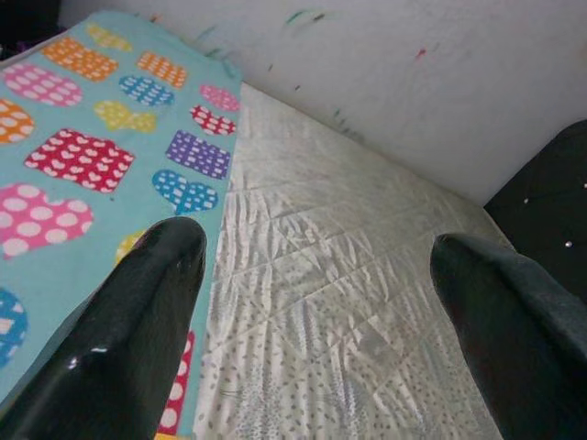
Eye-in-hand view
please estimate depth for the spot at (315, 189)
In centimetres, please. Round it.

96 cm

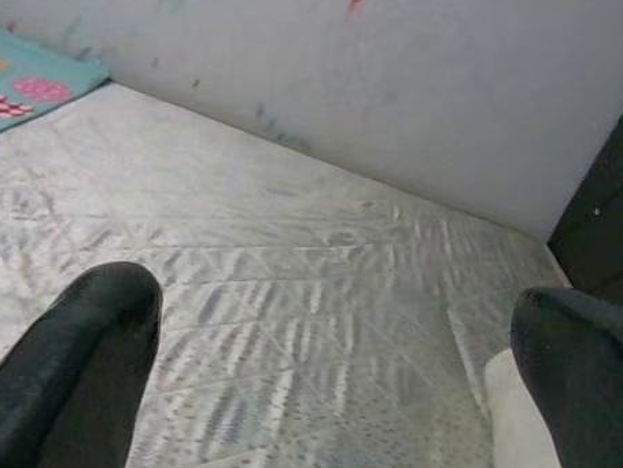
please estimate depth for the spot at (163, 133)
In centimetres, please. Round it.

124 cm

